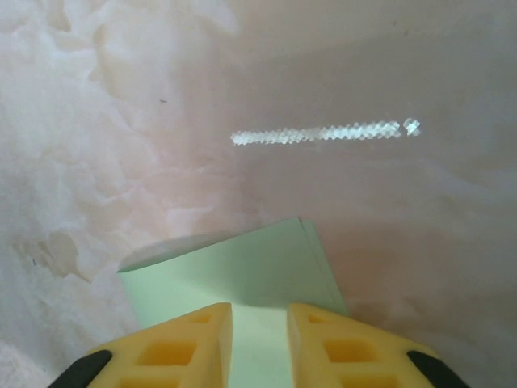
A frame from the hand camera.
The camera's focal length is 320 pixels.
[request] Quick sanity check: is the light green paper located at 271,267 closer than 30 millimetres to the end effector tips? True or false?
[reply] true
